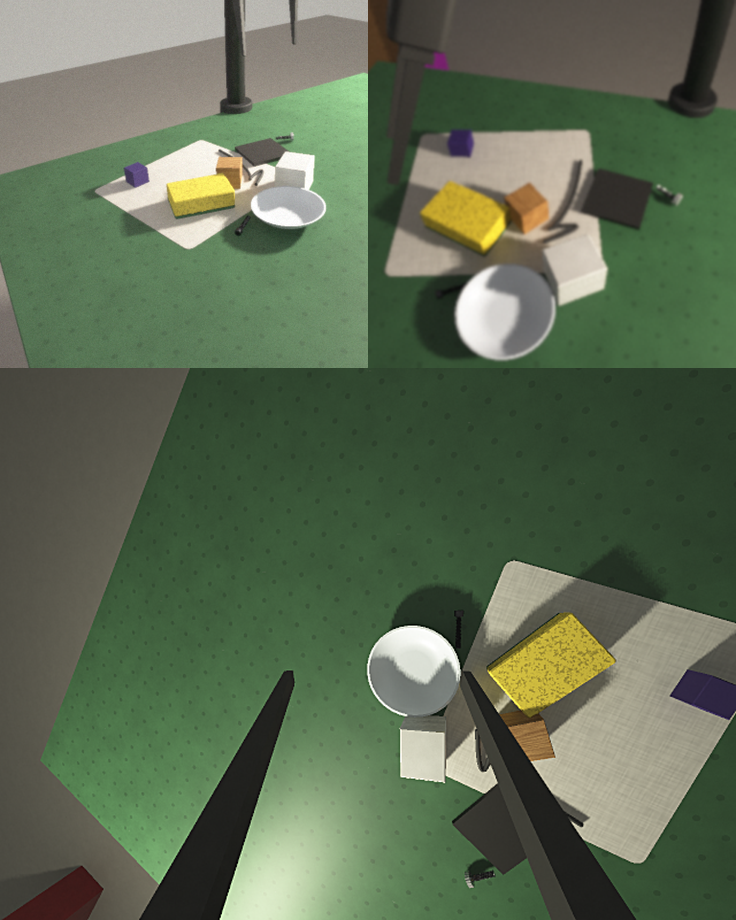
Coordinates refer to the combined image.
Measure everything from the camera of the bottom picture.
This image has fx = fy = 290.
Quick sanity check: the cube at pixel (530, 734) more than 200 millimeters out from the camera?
Yes
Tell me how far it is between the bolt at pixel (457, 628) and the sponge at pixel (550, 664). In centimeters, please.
11.4 centimeters
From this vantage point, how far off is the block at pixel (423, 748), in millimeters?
375 millimeters
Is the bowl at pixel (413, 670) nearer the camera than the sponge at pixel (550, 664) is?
No
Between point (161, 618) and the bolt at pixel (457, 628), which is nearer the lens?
The bolt at pixel (457, 628)
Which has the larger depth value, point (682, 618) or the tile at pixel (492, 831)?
The tile at pixel (492, 831)
